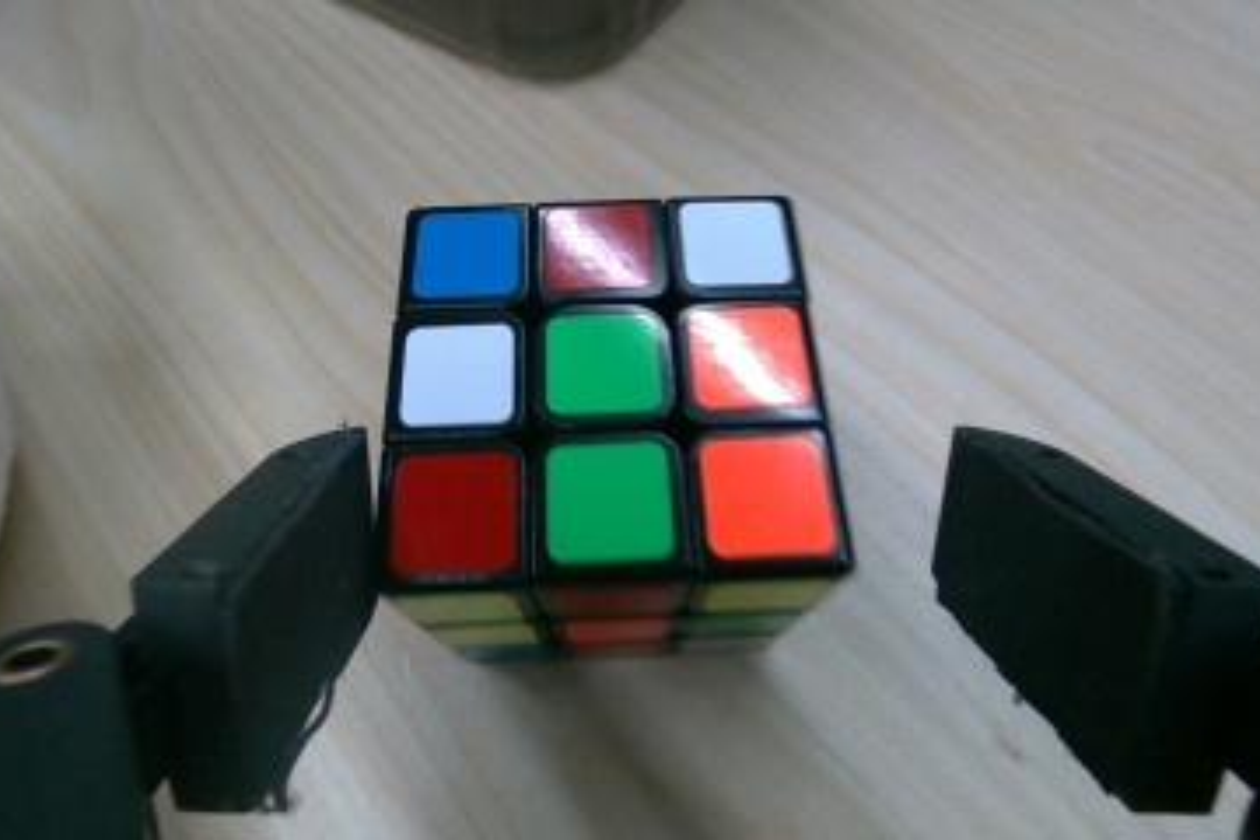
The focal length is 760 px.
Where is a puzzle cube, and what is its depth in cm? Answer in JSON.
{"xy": [614, 498], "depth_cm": 9.0}
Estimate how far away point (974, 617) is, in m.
0.087
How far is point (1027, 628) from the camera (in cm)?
7.8
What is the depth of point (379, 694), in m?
0.136
